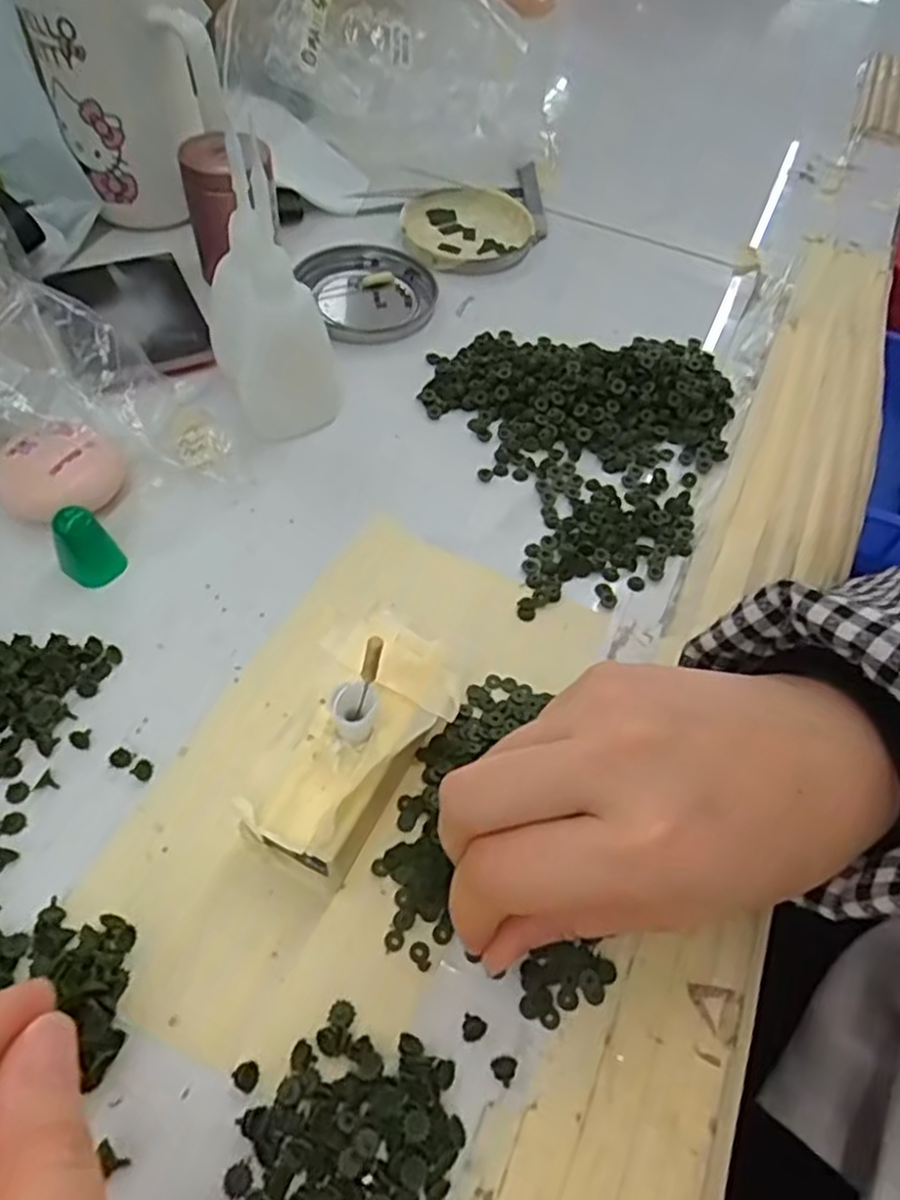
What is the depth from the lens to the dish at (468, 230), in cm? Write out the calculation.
Edges: (401, 230), (535, 230)
Physical size across the view ~ 8.3 cm
Apparent size = 535 - 401 = 134 px
Focal length ~ 740 px
Depth = focal length * physical size / apparent size = 740 * 8.3 / 134 = 45.8 cm
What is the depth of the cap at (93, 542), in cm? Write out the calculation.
Edges: (56, 513), (111, 583)
Physical size across the view ~ 3.4 cm
Apparent size = sqrt((111 - 56)**2 + (583 - 513)**2) = 89 px
Depth = focal length * physical size / apparent size = 740 * 3.4 / 89 = 28.3 cm
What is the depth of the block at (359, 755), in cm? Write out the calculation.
Edges: (412, 630), (263, 848)
Physical size across the view ~ 8.5 cm
Apparent size = sqrt((412 - 263)**2 + (848 - 630)**2) = 264 px
Depth = focal length * physical size / apparent size = 740 * 8.5 / 264 = 23.8 cm
